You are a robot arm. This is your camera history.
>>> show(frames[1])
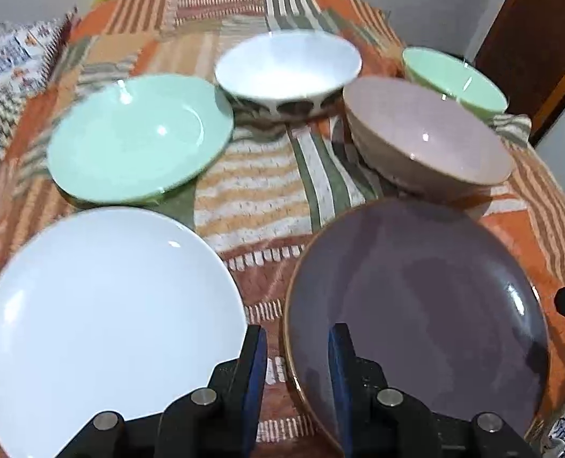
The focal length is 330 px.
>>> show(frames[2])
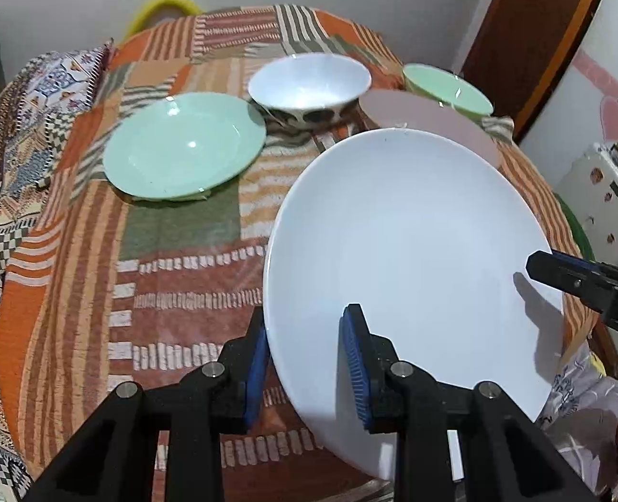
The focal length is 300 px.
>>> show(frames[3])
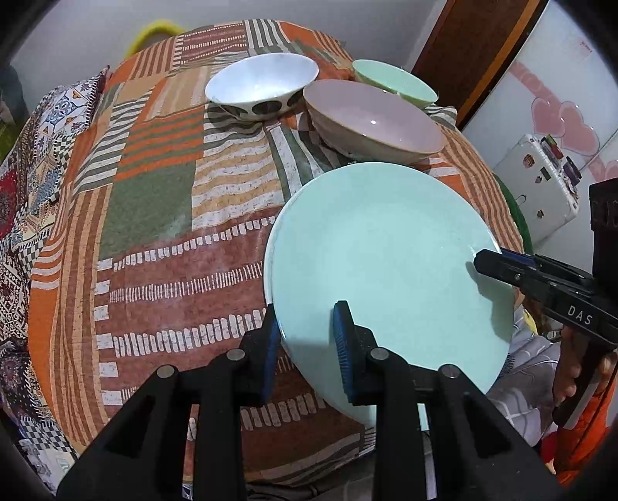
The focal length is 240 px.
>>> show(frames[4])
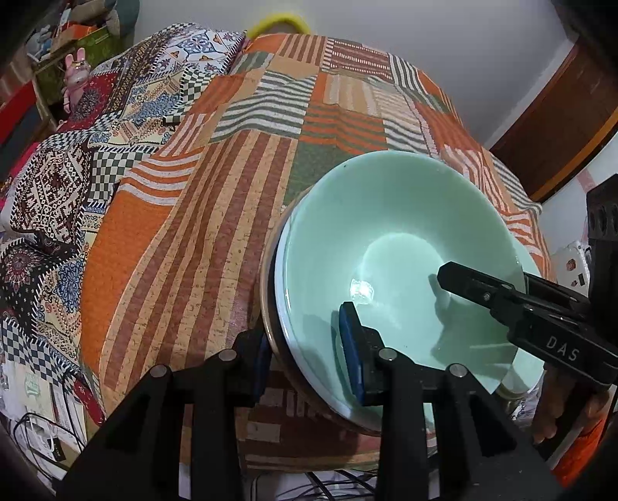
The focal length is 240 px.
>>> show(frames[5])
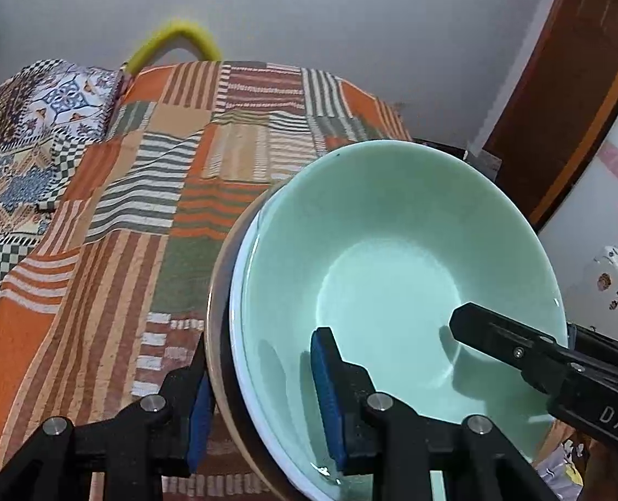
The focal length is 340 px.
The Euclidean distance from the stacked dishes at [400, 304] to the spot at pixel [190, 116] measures 0.614 meters.
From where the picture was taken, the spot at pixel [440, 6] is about 1.384 meters away.
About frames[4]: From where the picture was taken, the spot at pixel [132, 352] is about 0.123 meters away.
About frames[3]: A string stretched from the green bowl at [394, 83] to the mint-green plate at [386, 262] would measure 0.359 meters.
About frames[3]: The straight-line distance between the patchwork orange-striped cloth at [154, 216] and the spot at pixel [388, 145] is 0.214 meters.
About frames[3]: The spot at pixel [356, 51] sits 1.392 meters from the camera.
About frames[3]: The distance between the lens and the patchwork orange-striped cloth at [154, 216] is 0.187 meters.
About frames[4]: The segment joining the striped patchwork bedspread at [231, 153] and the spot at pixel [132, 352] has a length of 0.203 meters.
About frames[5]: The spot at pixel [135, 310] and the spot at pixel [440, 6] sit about 1.996 meters from each other.
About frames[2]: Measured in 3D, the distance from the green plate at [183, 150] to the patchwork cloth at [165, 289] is 0.164 meters.
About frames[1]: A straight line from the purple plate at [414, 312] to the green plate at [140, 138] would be 0.278 meters long.
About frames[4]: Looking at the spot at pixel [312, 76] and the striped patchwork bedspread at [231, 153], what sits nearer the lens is the striped patchwork bedspread at [231, 153].
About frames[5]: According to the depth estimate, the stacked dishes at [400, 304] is 0.152 meters from the camera.
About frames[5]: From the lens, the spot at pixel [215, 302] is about 0.093 meters away.
